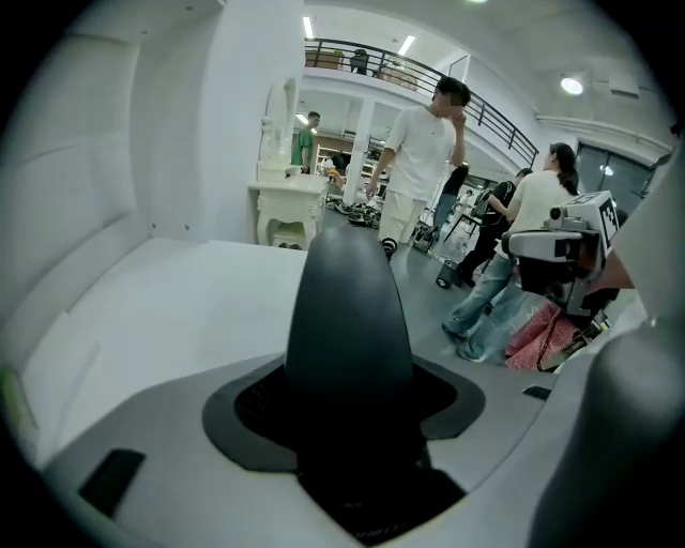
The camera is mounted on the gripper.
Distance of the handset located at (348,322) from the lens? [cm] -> 8.6 cm.
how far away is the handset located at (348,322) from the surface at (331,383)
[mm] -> 34 mm.
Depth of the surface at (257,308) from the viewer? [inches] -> 7.4 in.
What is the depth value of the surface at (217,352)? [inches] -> 5.2 in.
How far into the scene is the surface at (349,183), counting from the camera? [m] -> 3.004 m.
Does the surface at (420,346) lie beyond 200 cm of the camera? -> No.
